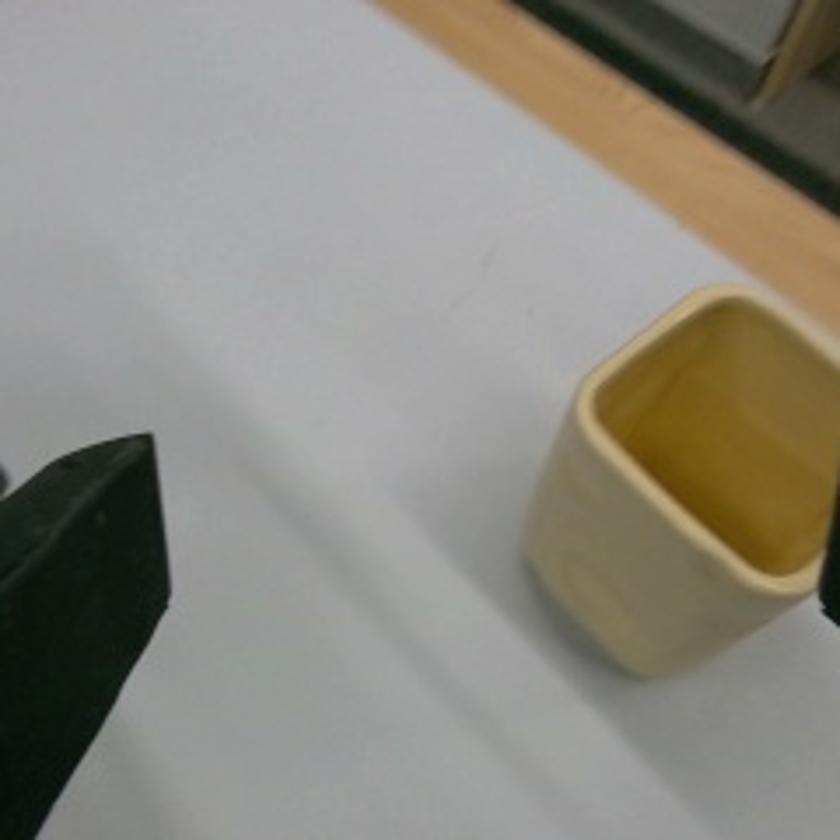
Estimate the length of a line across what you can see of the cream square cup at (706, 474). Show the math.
Physical size ≈ 12.4 cm
Opposite edges: (588, 630), (817, 329)
Size in the image = √((817 - 588)² + (630 - 329)²) = 378 px
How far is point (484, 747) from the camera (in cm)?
26.3
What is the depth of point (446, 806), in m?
0.25
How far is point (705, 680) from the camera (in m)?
0.28
